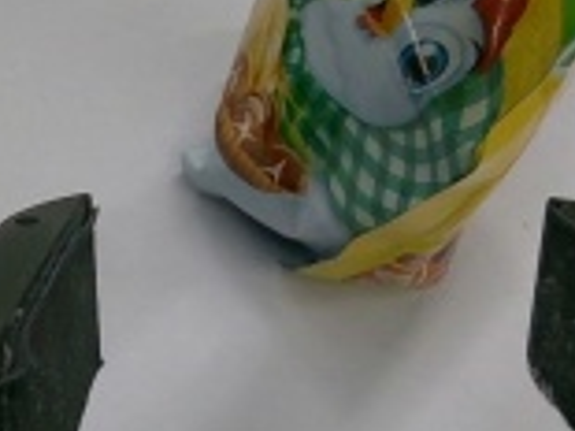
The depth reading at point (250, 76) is 7.2 in.
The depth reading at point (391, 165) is 6.2 in.
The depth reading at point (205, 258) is 8.2 in.
